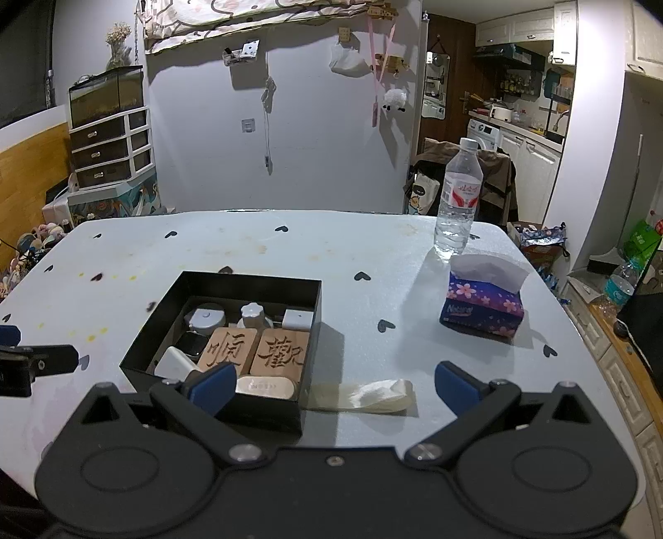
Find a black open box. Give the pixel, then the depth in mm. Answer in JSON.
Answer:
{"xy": [249, 281], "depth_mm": 390}

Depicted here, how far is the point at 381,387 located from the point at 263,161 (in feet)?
3.687

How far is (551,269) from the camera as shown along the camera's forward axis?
5.258 ft

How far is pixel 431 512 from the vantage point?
0.039m

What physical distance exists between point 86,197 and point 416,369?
1.336m

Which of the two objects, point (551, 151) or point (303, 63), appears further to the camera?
point (551, 151)

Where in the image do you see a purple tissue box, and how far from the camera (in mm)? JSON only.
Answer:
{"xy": [483, 302], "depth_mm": 379}

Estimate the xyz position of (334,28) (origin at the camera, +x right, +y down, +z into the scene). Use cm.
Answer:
(-1.5, -95.3, 83.8)

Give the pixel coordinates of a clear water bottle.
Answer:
(458,200)

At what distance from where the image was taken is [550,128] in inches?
70.80

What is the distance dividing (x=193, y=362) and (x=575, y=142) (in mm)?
2012

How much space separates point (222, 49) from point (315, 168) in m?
0.647

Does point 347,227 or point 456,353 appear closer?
point 456,353

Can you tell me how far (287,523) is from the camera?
38 millimetres

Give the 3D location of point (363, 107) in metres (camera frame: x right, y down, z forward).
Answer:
(0.096, -0.696, 1.042)

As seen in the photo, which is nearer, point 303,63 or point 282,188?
point 303,63

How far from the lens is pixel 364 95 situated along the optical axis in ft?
3.323

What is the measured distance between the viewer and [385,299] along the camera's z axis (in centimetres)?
46.0

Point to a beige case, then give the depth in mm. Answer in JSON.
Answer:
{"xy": [264, 388], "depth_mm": 285}

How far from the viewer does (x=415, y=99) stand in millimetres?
1008

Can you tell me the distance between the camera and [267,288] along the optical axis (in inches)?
15.53

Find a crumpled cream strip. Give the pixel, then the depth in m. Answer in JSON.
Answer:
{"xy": [361, 396], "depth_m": 0.320}
